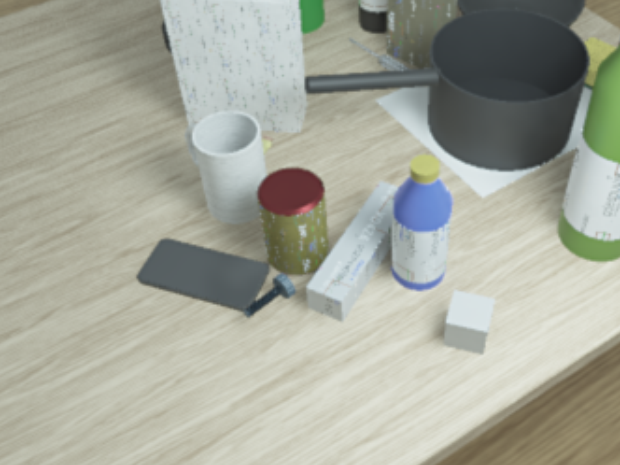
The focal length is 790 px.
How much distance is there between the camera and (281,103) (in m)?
1.052

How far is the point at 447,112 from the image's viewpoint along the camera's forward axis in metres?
0.992

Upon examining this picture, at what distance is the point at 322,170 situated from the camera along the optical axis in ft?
3.394

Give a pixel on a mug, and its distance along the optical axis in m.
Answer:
(228, 170), 0.914 m

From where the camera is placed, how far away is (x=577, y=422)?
1438mm

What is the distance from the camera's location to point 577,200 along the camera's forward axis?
86.4 cm

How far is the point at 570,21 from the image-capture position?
1.132 metres

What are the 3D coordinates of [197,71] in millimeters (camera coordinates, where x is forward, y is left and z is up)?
(1036, 146, 209)

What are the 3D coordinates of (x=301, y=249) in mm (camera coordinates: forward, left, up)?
(883, 9, -18)

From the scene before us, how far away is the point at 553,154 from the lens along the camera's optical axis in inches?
39.90

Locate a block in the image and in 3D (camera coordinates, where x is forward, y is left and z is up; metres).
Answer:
(467, 322), at (0.811, -0.163, -0.092)

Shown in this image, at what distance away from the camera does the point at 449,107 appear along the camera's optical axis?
982 mm
